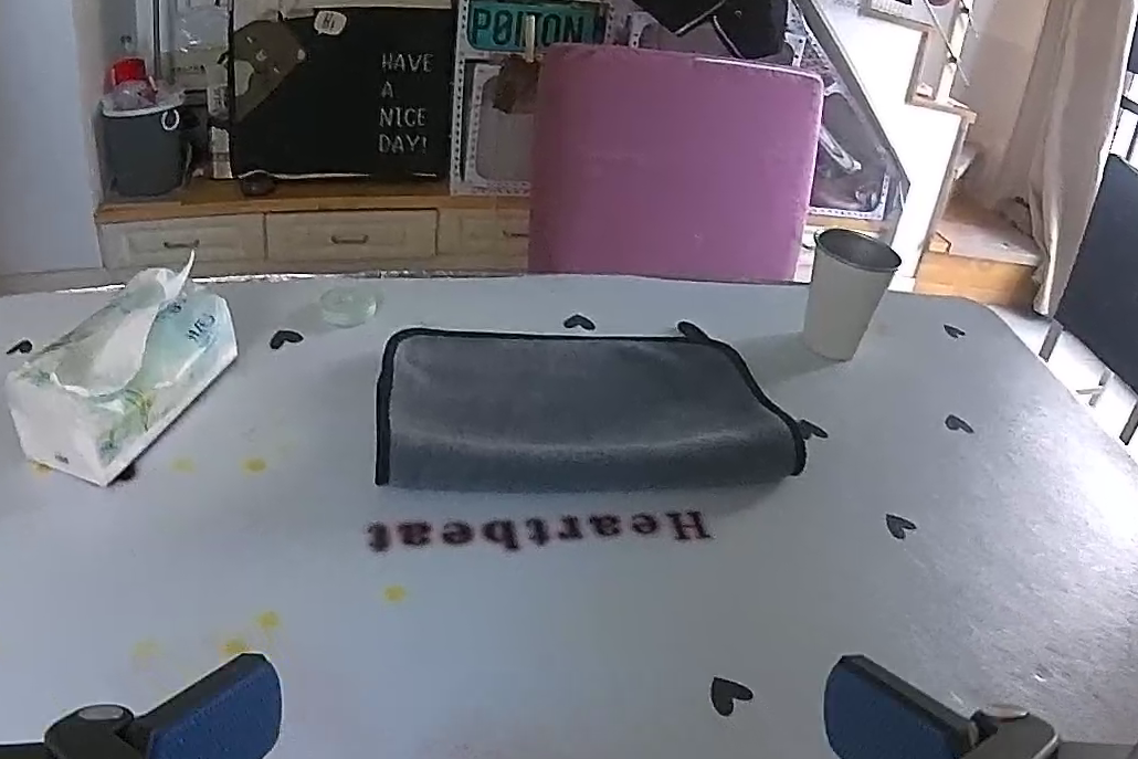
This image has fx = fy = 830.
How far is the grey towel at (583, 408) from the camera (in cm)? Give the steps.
Physical span ≈ 29.8 cm
Endpoints: (377, 412), (776, 405)
Span in the image = √((776 - 377)² + (412 - 405)²) = 399 px
Depth = focal length × physical span / span in the image = 830 × 29.8 / 399 = 62.0 cm
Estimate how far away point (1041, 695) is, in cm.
44.5
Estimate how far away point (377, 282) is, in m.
0.745
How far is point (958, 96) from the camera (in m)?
2.303
